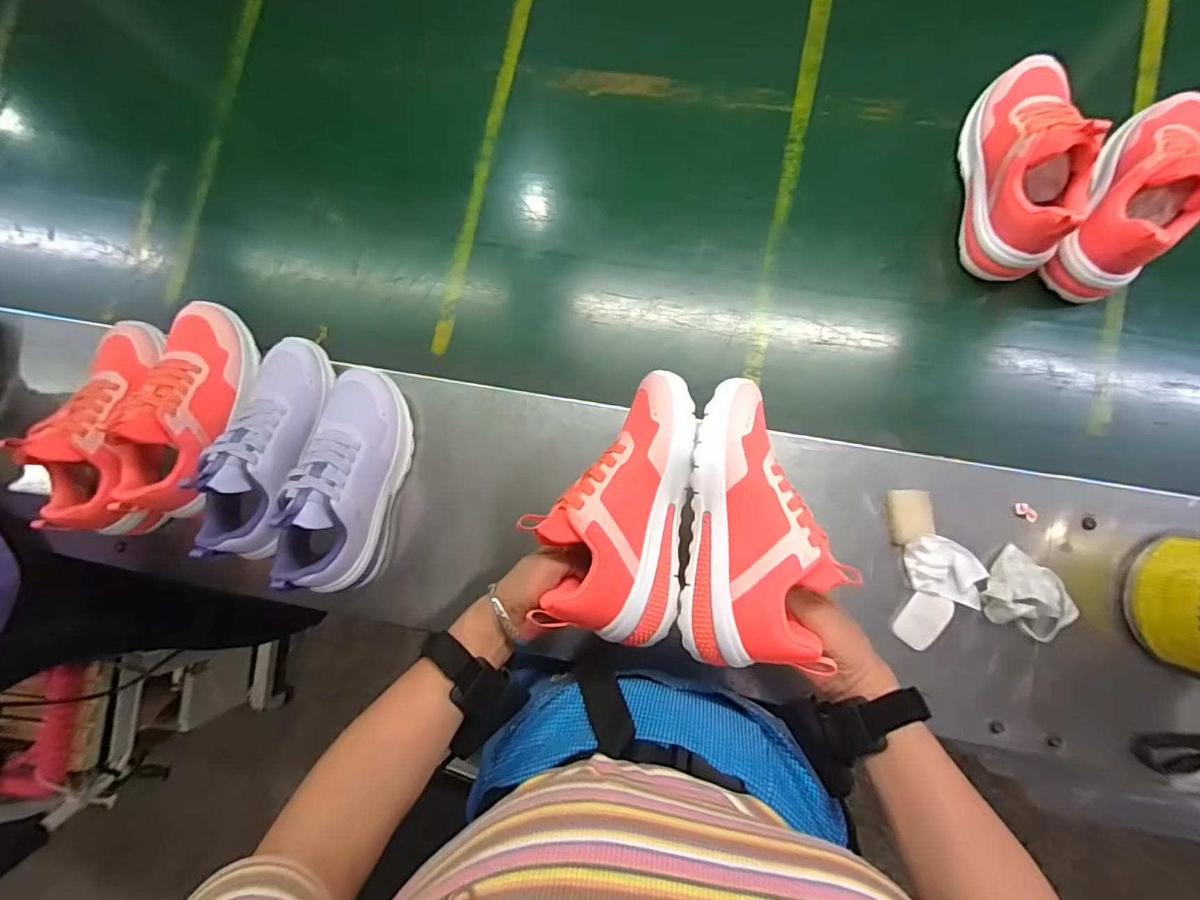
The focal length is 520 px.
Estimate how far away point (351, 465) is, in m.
0.47
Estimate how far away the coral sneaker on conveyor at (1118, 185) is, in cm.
50.2
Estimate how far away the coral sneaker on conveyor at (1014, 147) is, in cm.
51.4
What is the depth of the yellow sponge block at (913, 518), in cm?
51.6
